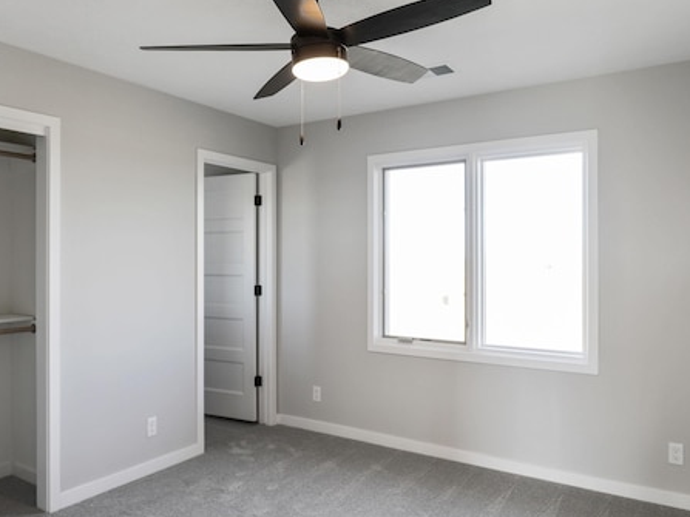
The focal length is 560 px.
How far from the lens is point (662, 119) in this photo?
3296mm

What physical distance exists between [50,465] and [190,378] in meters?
1.11

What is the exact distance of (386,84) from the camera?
11.9 feet

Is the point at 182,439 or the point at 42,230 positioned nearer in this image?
the point at 42,230

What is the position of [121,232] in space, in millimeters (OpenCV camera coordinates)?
(-1438, -169, 3563)

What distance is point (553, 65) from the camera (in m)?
3.30

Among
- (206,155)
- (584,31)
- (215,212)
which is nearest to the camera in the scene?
(584,31)

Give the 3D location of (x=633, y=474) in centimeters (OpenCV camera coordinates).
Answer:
(174, 130, 337)

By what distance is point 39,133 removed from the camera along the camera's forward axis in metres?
3.13

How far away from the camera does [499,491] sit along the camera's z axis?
3.47m

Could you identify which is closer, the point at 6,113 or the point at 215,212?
the point at 6,113

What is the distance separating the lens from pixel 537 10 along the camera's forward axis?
256 centimetres

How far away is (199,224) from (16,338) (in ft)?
4.79

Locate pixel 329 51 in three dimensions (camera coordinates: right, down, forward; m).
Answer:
(-0.06, -0.77, 2.06)

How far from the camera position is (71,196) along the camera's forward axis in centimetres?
327

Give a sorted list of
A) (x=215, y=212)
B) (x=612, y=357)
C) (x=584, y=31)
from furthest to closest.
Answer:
(x=215, y=212), (x=612, y=357), (x=584, y=31)

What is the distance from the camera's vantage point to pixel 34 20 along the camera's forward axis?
2.68 m

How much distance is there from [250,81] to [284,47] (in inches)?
60.2

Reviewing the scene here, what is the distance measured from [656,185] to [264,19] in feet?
7.96

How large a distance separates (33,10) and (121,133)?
1.06 metres

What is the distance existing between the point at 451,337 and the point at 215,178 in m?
2.56

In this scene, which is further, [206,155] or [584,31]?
[206,155]

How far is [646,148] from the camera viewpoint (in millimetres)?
3344
